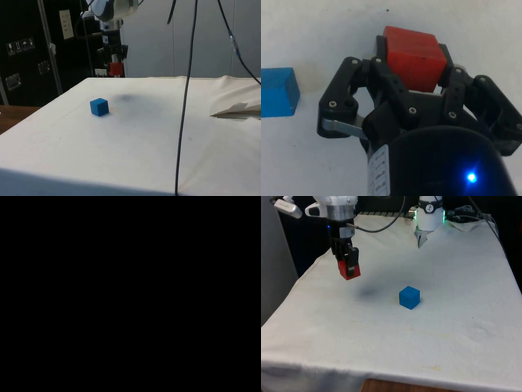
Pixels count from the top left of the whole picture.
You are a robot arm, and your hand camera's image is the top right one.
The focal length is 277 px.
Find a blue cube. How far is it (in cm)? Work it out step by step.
Pixel: (274, 92)
Opposite edges: (272, 68), (275, 116)
Size in pixels = sqrt((275 - 272)^2 + (116 - 68)^2) = 48 px
True size ≈ 6.8 cm
Depth = focal length * true size / size in pixels = 277 * 6.8 / 48 = 39.2 cm
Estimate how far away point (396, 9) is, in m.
0.349
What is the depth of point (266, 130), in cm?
46.8
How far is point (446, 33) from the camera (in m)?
0.372
